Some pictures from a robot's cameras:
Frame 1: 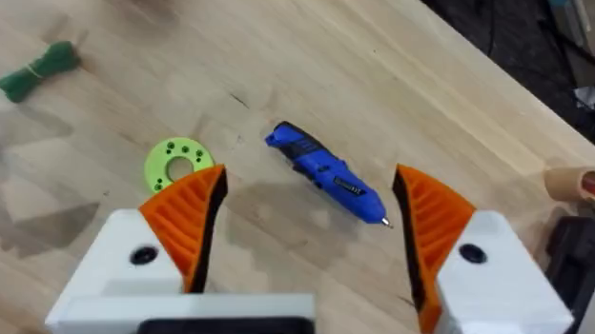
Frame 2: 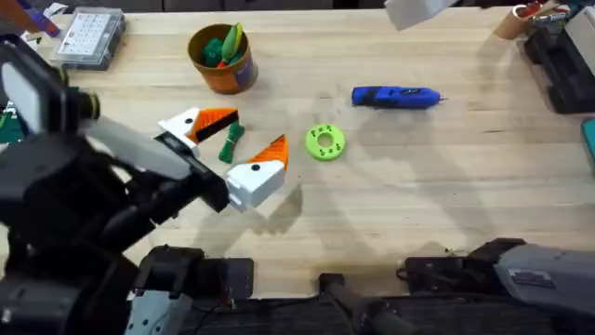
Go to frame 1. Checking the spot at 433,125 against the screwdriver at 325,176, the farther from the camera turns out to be the spot at 433,125.
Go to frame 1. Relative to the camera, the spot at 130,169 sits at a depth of 47.7 cm.
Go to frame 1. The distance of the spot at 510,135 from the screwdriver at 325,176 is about 35.4 cm.
